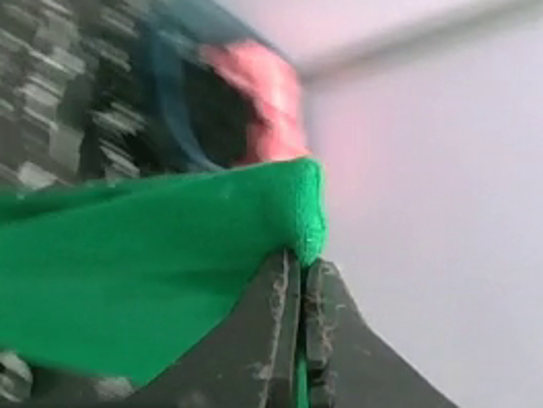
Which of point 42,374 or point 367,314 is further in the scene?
point 367,314

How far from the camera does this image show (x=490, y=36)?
3.672ft

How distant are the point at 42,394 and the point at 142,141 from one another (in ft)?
1.15

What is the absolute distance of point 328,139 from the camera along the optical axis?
121.1 centimetres

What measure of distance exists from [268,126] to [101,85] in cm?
25.1

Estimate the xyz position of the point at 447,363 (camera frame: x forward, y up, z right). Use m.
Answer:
(1.009, -0.201, 0.222)

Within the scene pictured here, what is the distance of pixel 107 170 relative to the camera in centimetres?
91.5

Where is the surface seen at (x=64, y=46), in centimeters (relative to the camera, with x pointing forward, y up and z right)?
(90.0, 17.6, -23.0)

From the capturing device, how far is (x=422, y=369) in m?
1.02

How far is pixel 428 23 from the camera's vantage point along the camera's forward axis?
1160mm

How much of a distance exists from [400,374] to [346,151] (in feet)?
3.62

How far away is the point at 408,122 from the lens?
114.8 centimetres

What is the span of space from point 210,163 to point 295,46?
0.32m

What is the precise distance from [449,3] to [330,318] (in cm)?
108.6

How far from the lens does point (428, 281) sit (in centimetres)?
105.6

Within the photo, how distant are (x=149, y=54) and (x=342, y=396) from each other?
3.012ft

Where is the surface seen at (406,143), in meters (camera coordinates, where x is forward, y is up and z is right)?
(1.140, 0.087, 0.193)

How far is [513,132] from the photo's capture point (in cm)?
105.9

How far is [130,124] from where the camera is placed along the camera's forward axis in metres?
0.97
